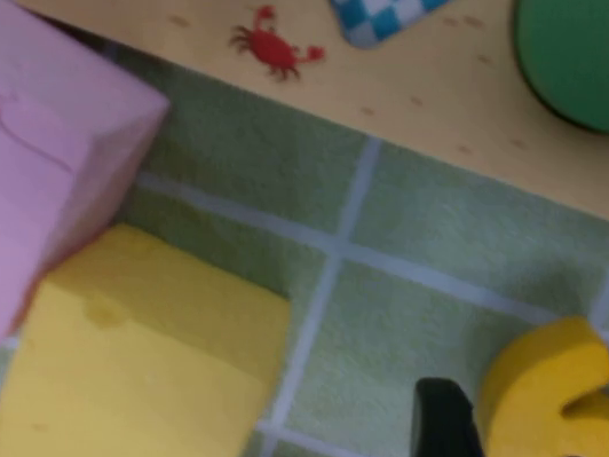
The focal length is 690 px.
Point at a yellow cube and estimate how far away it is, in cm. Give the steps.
Pixel: (145, 367)
Edges: (22, 341), (246, 437)
Apparent size = √((246 - 22)² + (437 - 341)²) = 244 px
Physical size ≈ 3.4 cm
Distance from the camera = focal length · physical size / apparent size = 690 · 3.4 / 244 = 9.6 cm
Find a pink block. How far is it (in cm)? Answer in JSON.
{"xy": [52, 129], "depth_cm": 9.0}
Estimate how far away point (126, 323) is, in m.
0.097
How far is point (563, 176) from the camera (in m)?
0.117
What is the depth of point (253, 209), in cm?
12.9
